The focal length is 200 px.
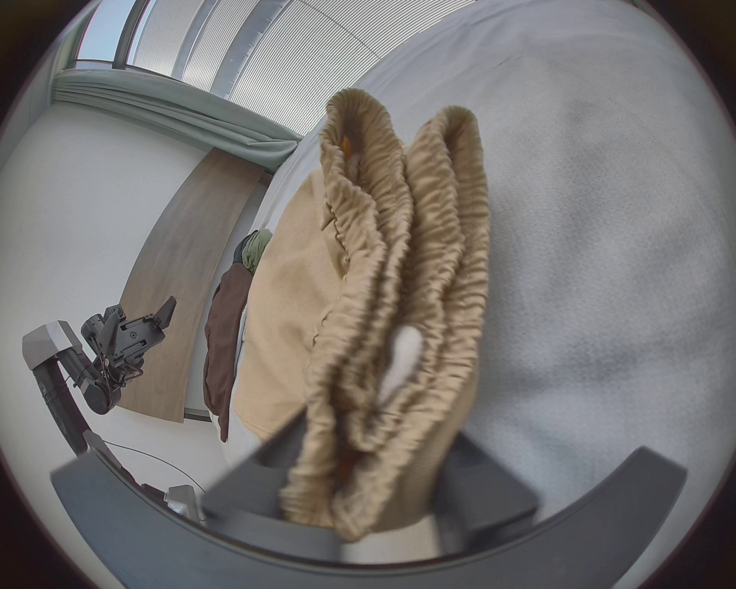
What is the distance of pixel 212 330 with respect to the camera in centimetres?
41.1

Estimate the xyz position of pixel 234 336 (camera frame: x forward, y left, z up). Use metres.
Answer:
(0.356, 0.270, -0.084)

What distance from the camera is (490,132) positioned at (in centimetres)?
8.3

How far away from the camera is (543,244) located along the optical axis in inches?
2.32

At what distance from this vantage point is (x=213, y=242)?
835mm

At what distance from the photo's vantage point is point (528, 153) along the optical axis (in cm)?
6.7

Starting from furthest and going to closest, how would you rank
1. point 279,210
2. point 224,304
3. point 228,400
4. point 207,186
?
1. point 207,186
2. point 279,210
3. point 224,304
4. point 228,400

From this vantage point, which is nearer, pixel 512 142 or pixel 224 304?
pixel 512 142

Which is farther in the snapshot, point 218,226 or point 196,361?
point 218,226

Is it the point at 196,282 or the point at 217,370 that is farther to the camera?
the point at 196,282

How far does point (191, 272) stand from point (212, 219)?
31.5cm

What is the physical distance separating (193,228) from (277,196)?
63.3cm

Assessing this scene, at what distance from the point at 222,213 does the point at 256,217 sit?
255mm

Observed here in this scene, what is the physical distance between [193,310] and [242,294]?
0.58m

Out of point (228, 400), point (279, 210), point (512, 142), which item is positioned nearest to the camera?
point (512, 142)

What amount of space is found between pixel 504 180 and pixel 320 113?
129.9 centimetres

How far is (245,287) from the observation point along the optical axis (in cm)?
40.6

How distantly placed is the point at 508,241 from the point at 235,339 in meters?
0.45

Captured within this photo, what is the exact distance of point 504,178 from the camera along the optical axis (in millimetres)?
75

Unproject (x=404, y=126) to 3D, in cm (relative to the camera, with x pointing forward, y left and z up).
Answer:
(15.0, -3.6, 15.7)

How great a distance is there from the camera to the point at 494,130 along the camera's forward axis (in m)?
0.08

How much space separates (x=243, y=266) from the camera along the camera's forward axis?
44.8cm

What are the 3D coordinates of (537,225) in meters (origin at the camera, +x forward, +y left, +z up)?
(0.063, -0.069, 0.028)
